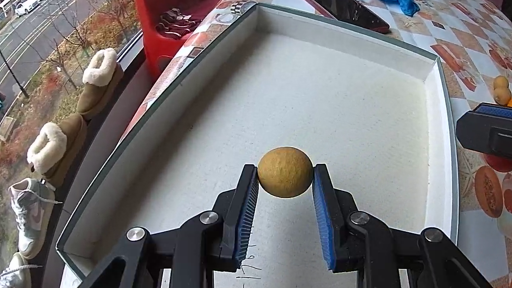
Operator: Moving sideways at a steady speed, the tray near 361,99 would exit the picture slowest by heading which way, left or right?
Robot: left
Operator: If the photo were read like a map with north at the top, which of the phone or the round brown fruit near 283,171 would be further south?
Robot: the round brown fruit
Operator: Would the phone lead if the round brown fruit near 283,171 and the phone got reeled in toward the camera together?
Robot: no
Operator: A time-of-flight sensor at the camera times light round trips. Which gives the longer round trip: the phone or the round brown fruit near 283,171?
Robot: the phone
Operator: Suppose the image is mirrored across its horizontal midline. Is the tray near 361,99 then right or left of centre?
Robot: right
